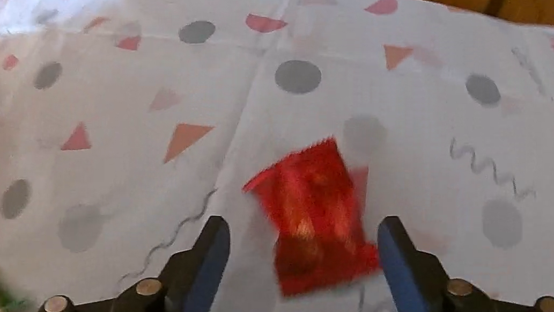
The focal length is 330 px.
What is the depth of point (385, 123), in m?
0.20
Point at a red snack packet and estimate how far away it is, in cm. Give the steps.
Pixel: (315, 220)
Opposite edges: (276, 233), (360, 203)
Size in the image = √((360 - 276)² + (233 - 203)²) = 89 px
Physical size ≈ 4.2 cm
Distance from the camera = focal length × physical size / size in the image = 330 × 4.2 / 89 = 15.6 cm
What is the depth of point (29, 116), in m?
0.20
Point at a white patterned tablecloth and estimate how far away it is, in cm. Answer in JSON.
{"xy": [417, 103], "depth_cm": 21.4}
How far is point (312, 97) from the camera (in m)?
0.21
